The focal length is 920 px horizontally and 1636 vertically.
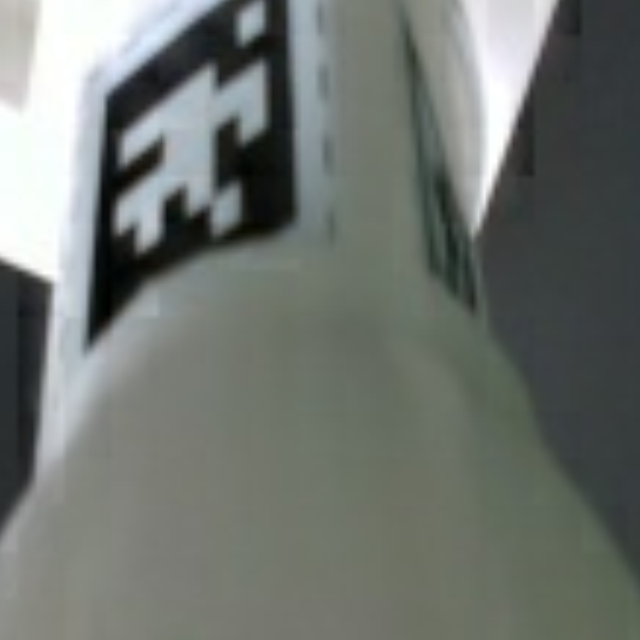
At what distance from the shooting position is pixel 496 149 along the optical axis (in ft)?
0.62

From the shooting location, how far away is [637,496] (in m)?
0.27

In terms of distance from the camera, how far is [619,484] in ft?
0.88

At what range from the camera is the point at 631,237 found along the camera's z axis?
0.786ft

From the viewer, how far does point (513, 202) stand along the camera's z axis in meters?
0.23

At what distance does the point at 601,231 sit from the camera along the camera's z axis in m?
0.24

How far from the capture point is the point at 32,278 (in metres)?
0.22

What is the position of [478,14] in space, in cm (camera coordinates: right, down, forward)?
(2.9, -3.2, 17.8)

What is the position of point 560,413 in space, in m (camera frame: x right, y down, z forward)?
(0.064, 0.014, 0.257)

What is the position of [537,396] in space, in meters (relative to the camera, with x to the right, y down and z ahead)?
(0.057, 0.011, 0.254)

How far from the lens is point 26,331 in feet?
0.74

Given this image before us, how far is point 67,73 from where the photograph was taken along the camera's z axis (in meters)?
0.17
